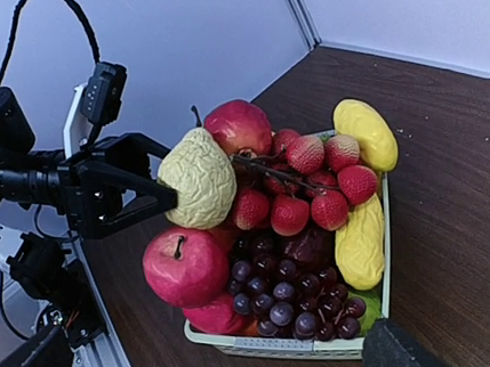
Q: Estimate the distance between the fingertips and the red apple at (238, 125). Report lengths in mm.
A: 277 millimeters
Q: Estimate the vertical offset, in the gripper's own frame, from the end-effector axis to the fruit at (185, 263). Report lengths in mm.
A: down: 133 millimeters
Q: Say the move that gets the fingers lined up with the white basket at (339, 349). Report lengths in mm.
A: right: 106 millimeters, then down: 189 millimeters
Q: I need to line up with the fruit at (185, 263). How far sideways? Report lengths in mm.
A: left: 25 millimeters
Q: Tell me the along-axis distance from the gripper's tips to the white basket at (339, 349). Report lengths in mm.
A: 128 millimeters
